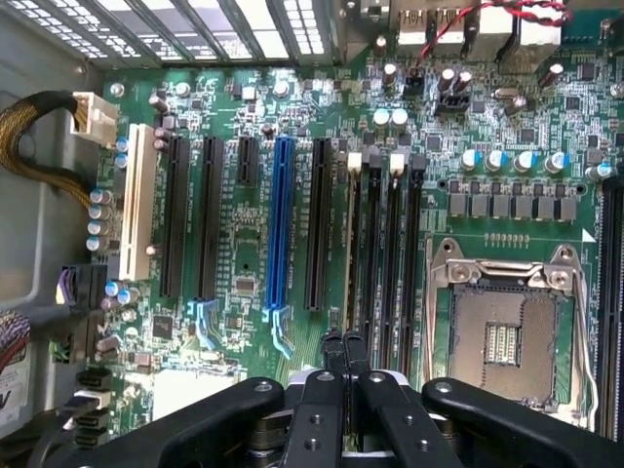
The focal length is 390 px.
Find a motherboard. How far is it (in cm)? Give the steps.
Position in the image: (278, 207)
Edges: (89, 243), (601, 236)
Span in pixels = √((601 - 89)² + (243 - 236)²) = 512 px
Physical span ≈ 27.1 cm
Distance from the camera = focal length · physical span / span in pixels = 390 · 27.1 / 512 = 20.6 cm
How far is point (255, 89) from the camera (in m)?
0.215
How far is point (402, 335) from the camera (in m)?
0.196
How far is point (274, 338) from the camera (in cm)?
19.2
